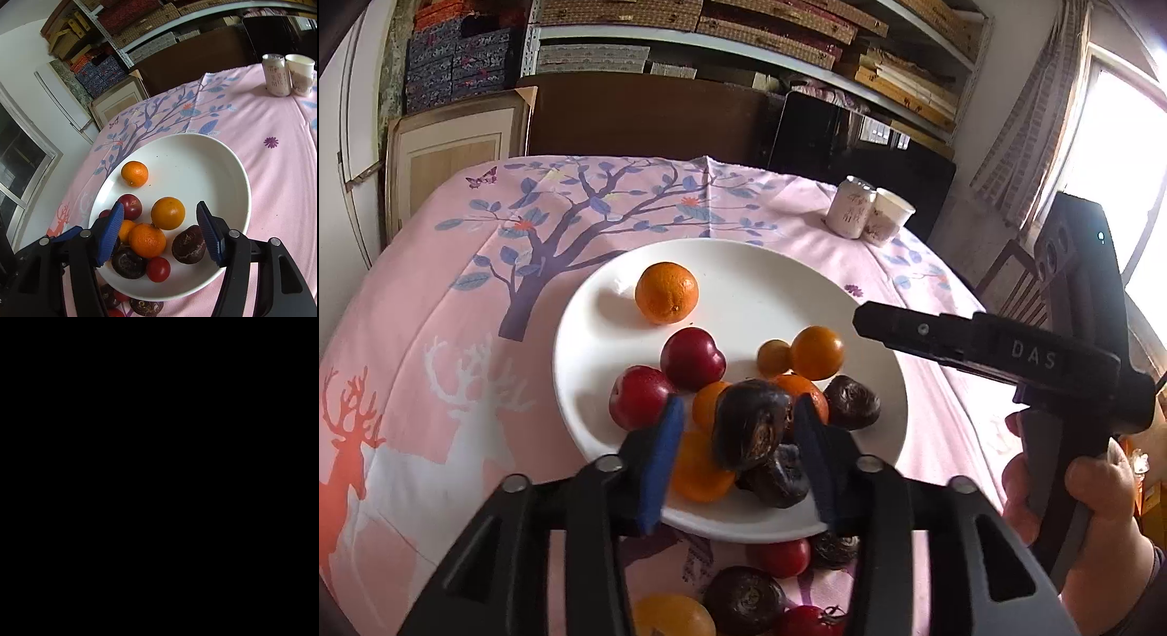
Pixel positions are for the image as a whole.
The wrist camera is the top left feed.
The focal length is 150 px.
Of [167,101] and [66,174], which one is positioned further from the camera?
[66,174]

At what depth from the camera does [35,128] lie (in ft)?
3.20

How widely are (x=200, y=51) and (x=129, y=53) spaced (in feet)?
1.83

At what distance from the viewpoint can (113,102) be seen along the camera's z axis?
4.119ft

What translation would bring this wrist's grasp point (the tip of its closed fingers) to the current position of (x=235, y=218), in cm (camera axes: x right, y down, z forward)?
(7.7, 1.9, 0.5)

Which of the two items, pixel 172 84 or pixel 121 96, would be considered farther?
pixel 121 96

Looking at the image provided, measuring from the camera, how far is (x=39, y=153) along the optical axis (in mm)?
1057

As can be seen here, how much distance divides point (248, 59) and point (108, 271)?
3.965 ft

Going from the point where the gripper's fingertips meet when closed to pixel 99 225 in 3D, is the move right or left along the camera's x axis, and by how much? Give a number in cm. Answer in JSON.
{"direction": "left", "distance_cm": 4.2}

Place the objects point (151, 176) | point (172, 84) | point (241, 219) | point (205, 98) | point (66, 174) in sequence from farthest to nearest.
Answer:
1. point (66, 174)
2. point (172, 84)
3. point (205, 98)
4. point (151, 176)
5. point (241, 219)

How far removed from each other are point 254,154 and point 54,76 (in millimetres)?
1665

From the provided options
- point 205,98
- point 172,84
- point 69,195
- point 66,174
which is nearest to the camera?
point 205,98

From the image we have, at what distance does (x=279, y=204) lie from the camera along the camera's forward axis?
129mm

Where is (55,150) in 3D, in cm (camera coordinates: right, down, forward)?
(-94.3, -8.7, 114.9)

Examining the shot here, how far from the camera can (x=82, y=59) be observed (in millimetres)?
1120

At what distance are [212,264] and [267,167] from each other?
0.475 feet

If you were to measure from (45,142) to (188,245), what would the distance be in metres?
1.45

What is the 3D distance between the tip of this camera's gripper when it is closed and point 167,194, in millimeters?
99

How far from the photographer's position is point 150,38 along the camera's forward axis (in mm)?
869

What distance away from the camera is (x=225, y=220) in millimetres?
147

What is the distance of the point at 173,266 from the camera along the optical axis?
0.470ft

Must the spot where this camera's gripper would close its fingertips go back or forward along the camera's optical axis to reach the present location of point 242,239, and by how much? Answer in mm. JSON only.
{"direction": "back", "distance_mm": 64}

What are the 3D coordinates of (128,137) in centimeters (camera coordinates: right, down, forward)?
(-9.1, -6.4, 44.9)

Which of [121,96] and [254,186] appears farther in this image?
[121,96]

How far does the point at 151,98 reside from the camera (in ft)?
1.91

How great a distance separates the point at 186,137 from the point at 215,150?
2.42 inches

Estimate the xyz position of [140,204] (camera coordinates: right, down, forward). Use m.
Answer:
(-0.027, 0.069, 0.219)
